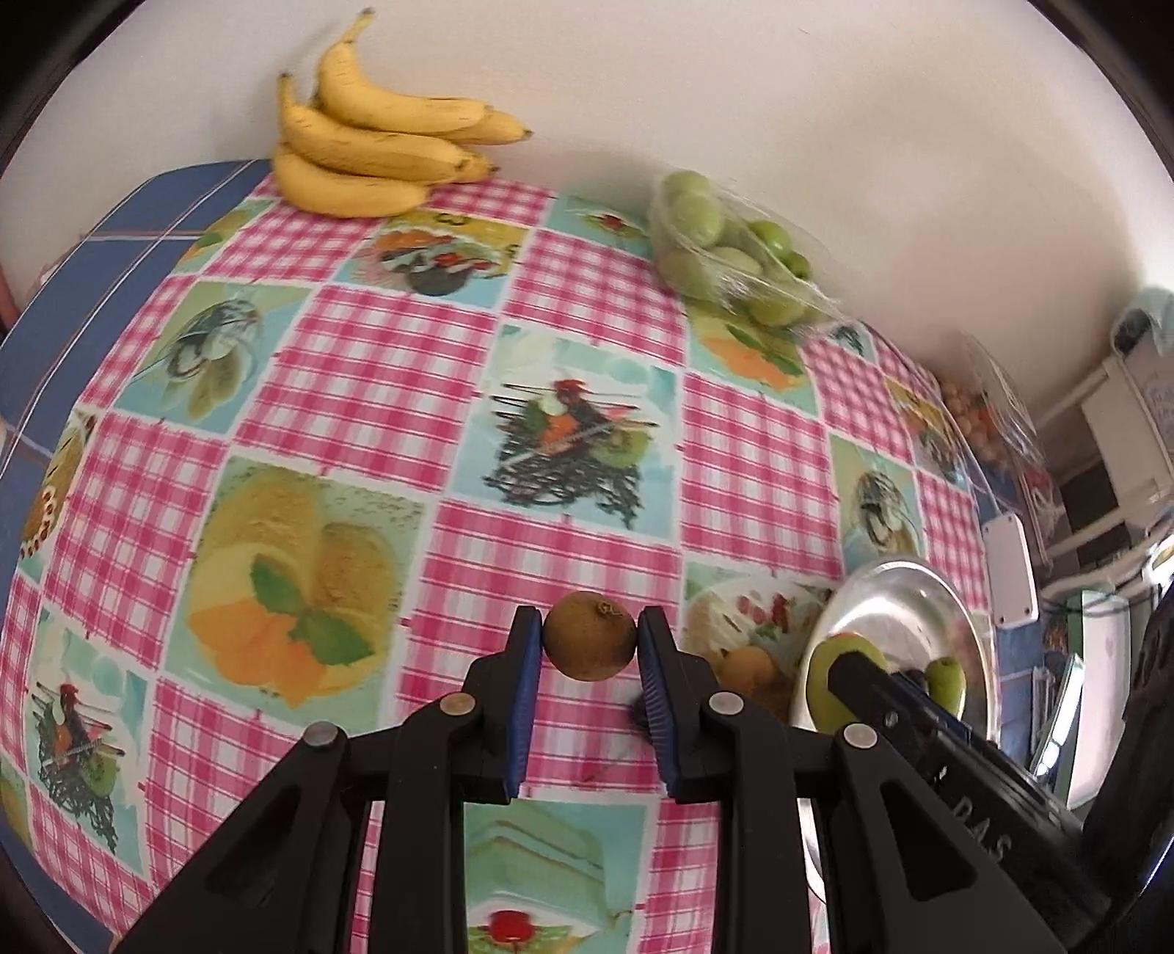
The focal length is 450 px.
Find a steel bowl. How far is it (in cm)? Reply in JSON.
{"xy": [894, 601], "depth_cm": 25.3}
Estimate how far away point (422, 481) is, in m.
0.21
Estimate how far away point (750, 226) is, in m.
0.30
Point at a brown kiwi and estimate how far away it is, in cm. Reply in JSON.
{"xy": [588, 634], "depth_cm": 11.1}
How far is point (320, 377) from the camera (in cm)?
21.2
